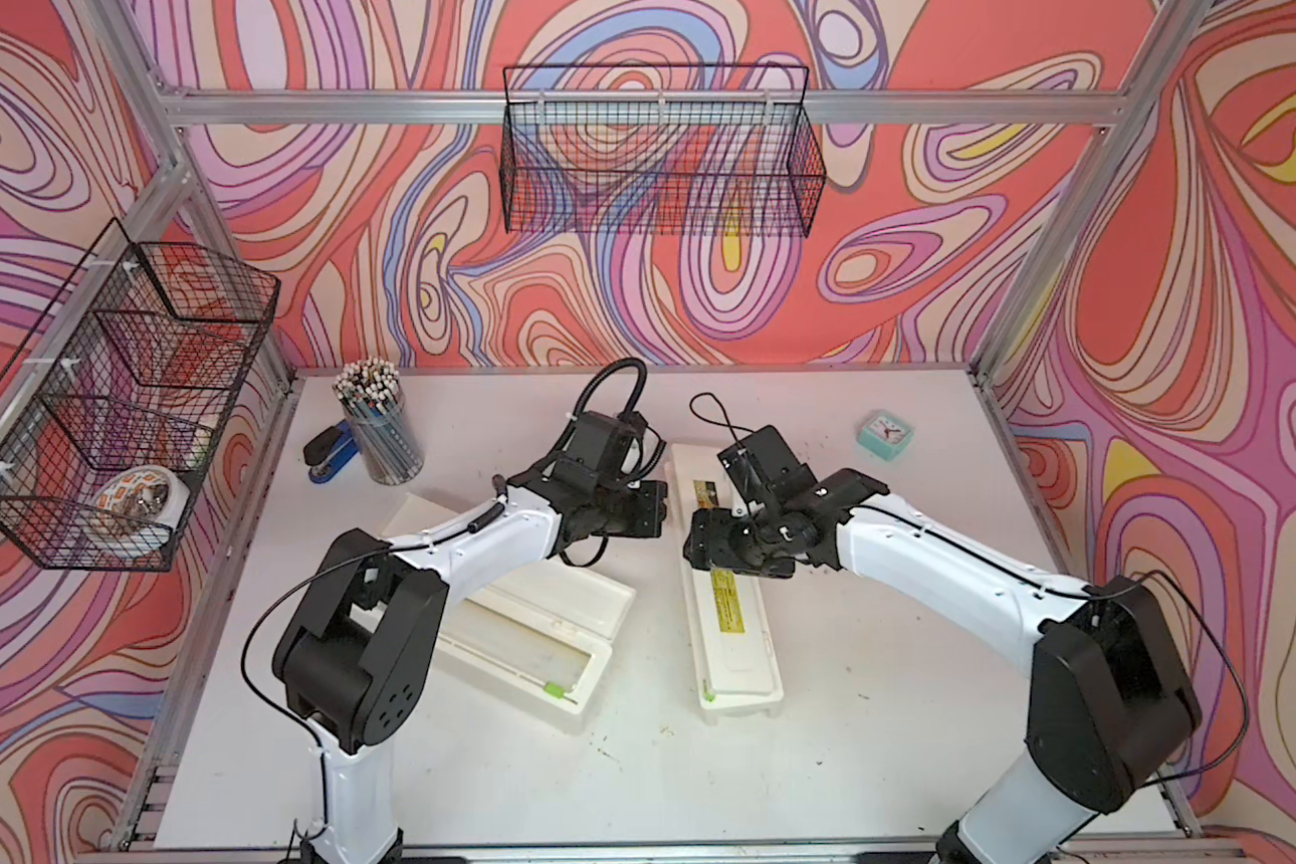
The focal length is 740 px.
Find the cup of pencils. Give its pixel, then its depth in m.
(371, 390), 0.953 m
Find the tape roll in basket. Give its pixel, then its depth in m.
(141, 493), 0.743 m
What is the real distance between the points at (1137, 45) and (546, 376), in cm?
90.6
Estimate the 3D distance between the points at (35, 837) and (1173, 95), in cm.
146.5
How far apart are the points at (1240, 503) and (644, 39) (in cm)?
82.5
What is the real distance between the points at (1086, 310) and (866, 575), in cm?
69.1
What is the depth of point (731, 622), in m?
0.824
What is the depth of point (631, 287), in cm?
114.6
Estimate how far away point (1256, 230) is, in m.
0.743
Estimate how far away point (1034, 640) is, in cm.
47.4
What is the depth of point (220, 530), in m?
1.076
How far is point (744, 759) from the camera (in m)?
0.837
